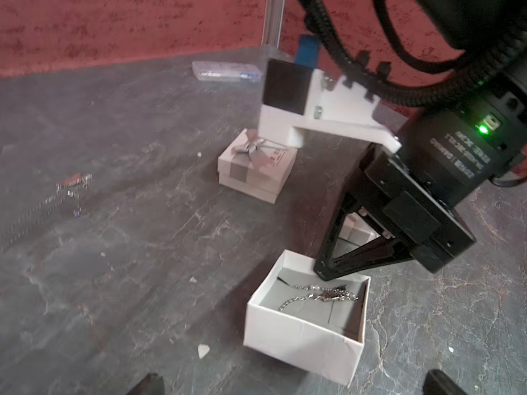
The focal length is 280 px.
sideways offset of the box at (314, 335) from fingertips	Right 1.3 cm
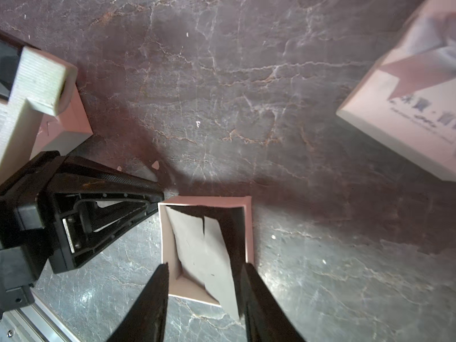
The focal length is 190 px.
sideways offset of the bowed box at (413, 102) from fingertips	Right 12.0 cm
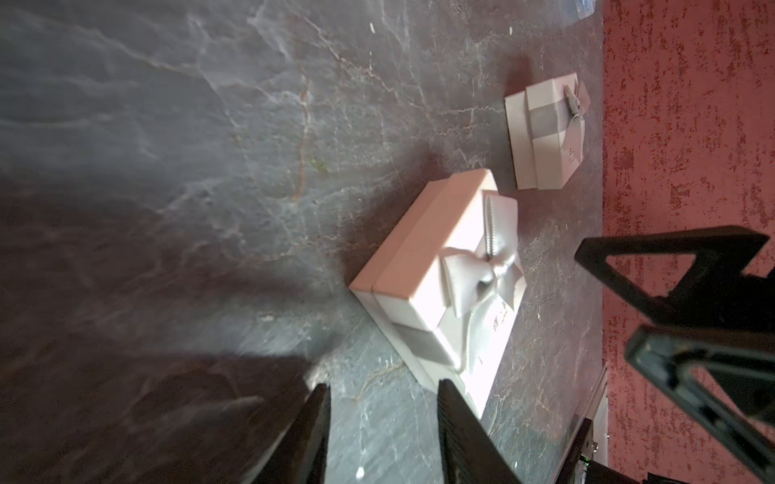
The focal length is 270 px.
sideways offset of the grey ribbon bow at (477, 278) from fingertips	Right 3.5 cm
